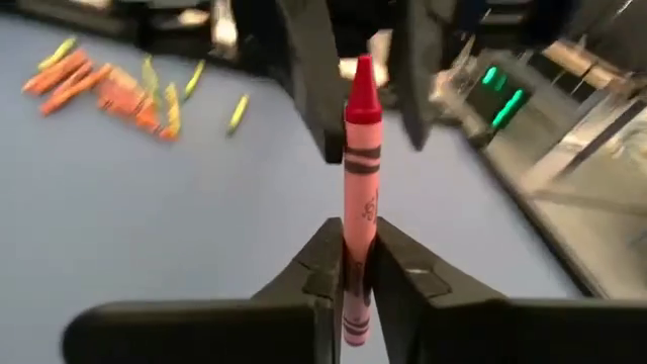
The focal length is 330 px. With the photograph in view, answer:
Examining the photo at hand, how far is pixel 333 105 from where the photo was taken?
0.273 ft

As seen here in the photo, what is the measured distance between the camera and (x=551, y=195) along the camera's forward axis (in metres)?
2.71

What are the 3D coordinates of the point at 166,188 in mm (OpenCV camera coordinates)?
(-146, 8, 305)

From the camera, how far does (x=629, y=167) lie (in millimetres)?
3657

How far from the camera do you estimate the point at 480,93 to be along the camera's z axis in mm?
3412

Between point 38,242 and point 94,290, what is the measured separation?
0.06 metres

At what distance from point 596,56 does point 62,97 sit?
4.20 m

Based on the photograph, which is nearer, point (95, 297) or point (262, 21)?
point (262, 21)

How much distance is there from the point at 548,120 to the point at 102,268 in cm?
379.0

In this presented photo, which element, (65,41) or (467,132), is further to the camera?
(467,132)

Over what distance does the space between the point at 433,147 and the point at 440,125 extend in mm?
101

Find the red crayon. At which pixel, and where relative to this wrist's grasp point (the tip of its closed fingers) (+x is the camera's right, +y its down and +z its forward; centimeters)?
(360, 173), offset (-0.1, -2.0, -2.9)

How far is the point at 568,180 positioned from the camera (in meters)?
3.09

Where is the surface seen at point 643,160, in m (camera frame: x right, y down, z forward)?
(3.492, -0.216, 3.542)

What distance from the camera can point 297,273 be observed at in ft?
0.22

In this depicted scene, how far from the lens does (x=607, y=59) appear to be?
3.07 metres

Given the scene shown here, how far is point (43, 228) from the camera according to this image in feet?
0.79
